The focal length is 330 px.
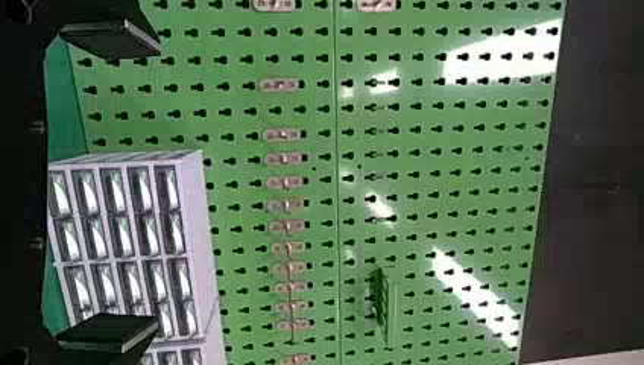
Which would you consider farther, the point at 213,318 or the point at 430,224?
the point at 430,224

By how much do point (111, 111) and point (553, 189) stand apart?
105.2 cm

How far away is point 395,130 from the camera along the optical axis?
2.362ft

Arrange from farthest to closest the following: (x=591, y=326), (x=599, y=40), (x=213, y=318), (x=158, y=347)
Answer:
(x=591, y=326)
(x=599, y=40)
(x=213, y=318)
(x=158, y=347)

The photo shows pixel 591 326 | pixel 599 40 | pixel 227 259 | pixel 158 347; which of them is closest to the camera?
pixel 158 347

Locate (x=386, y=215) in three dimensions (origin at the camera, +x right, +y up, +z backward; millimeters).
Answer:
(151, -69, -740)

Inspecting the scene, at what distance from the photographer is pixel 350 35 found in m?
0.646

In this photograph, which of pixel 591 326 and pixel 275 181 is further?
pixel 591 326

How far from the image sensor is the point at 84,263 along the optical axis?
53.6 cm

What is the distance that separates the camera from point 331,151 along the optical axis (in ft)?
2.279

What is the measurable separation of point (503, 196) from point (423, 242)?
0.218m

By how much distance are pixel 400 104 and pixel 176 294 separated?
1.851ft

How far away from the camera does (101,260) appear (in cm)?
53.8

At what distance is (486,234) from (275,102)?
58.0 centimetres

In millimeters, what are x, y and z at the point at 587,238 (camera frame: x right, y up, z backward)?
(743, -148, -902)

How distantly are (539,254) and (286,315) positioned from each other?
0.707 m

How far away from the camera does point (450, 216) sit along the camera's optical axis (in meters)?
0.763

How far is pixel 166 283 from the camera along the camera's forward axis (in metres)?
0.556

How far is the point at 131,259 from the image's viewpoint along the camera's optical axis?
544 millimetres

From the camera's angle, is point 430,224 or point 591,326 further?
point 591,326

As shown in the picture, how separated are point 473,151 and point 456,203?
0.123m

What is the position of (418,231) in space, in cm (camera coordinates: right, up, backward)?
(22.9, -11.0, -76.1)

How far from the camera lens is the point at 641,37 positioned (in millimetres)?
778
